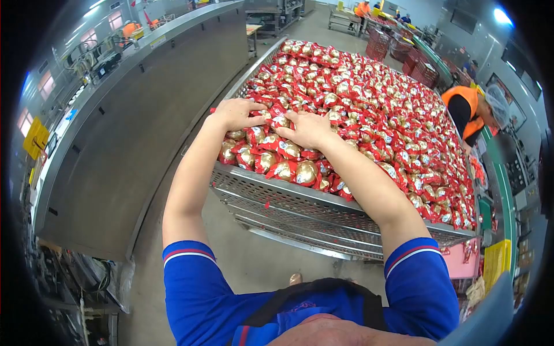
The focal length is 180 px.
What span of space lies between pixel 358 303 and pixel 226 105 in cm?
46.7

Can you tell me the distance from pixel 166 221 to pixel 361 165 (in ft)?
1.166

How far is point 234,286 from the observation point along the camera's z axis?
3.883 ft

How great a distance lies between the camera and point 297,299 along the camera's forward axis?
0.823 ft

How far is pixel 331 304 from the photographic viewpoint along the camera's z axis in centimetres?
22.1

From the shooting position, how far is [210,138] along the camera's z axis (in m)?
0.315

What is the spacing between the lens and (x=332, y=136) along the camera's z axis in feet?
1.092

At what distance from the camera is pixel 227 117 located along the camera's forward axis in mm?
351

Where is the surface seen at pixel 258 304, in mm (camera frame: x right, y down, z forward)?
(-36, 199, 216)

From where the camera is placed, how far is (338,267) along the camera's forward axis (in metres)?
1.304

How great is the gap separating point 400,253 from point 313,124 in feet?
0.940

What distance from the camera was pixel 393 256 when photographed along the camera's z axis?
201 mm

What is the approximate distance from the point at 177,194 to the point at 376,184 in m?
0.341

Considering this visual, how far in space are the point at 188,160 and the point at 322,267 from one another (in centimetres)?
138.4

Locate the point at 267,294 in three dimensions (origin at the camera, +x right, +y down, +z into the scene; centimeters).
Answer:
(-2.7, 21.7, 26.5)

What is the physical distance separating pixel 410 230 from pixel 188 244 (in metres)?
0.343

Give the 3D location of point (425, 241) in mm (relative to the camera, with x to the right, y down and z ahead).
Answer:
(206, 97, 180)

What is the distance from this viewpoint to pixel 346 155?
30.3cm
